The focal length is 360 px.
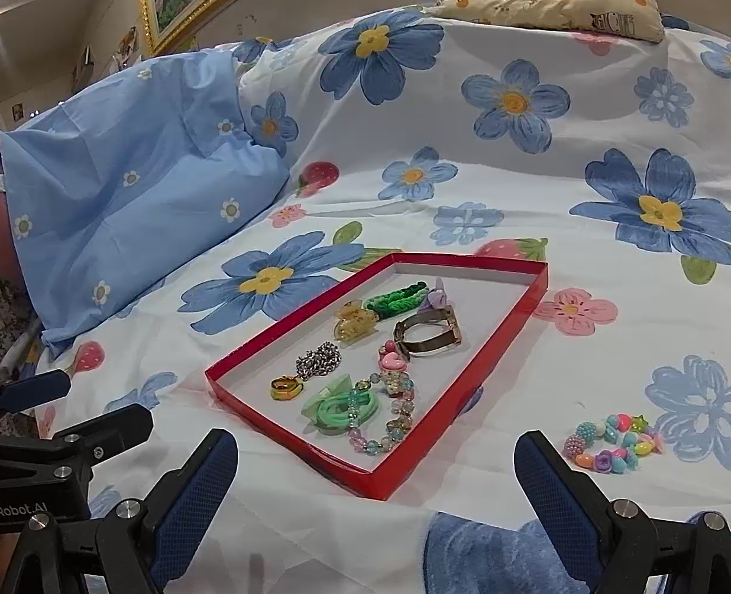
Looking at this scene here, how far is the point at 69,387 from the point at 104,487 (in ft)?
0.24

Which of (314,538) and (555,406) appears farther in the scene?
(555,406)

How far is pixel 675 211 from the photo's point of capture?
0.39m

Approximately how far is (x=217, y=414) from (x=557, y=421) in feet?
0.80

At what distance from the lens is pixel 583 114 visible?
0.47 metres

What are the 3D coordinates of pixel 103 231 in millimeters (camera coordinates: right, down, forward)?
(-527, -145, 592)

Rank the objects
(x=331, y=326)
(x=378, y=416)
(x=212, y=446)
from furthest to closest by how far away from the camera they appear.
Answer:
(x=331, y=326)
(x=378, y=416)
(x=212, y=446)

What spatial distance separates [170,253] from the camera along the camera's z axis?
63.5 centimetres

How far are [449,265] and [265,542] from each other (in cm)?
36.0

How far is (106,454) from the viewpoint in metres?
0.11

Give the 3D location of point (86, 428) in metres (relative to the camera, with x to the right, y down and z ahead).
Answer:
(-0.115, 0.050, 0.110)

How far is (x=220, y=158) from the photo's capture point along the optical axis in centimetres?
78.1

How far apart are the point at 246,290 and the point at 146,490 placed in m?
0.36

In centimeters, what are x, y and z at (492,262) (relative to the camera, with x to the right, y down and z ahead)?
(14.0, -4.0, 38.8)

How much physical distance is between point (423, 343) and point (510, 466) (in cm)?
13.5

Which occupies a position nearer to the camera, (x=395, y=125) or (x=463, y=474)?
(x=463, y=474)

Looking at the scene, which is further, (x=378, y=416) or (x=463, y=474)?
(x=378, y=416)

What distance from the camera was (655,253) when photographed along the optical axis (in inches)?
13.10

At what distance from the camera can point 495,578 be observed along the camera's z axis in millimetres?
107

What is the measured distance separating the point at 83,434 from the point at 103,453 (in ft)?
0.04

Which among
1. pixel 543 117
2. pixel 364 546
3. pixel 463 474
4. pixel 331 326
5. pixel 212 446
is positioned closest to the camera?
pixel 212 446

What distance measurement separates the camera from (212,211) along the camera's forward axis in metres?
0.69

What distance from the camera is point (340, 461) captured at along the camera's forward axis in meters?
0.18
